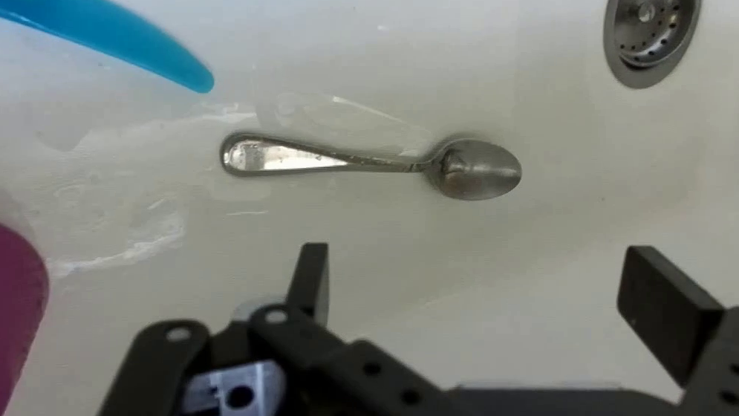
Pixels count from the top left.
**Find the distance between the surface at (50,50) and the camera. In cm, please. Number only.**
23.7

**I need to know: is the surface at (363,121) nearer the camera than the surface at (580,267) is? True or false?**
True.

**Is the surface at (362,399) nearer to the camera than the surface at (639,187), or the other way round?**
surface at (362,399)

